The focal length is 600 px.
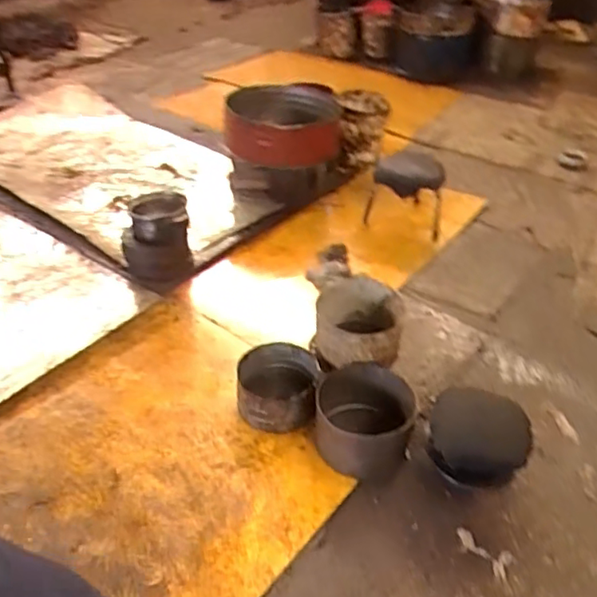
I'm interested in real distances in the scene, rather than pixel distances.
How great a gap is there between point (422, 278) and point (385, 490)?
94.6 centimetres

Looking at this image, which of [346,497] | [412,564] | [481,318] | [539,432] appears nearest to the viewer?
[412,564]

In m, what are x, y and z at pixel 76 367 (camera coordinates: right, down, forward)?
(-0.742, 0.230, 1.990)

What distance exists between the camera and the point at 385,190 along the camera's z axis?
2.553 metres

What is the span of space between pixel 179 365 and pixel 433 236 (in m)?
1.184

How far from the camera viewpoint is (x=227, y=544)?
147.9 centimetres

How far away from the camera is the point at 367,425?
71.28 inches

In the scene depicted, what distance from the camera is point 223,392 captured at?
189.2 centimetres

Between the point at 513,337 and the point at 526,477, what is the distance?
533mm

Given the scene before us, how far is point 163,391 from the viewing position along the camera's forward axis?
189.2cm

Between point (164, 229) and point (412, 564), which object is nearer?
point (412, 564)

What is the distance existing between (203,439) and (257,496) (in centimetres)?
25.6

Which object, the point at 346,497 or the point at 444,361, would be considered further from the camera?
the point at 444,361

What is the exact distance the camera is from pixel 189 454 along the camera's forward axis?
1.701 m

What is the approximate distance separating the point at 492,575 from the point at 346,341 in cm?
68.6

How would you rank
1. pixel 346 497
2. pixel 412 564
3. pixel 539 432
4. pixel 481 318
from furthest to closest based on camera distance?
1. pixel 481 318
2. pixel 539 432
3. pixel 346 497
4. pixel 412 564

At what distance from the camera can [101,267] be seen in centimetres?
245.0

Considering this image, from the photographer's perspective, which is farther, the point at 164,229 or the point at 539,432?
the point at 164,229

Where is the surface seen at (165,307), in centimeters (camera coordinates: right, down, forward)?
(-48.5, 3.3, 217.6)

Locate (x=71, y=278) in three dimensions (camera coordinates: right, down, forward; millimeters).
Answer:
(-918, -79, 2411)

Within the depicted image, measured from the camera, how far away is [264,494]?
5.200ft

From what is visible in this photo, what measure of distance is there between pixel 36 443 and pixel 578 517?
1.520 meters

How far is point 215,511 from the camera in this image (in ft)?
5.075
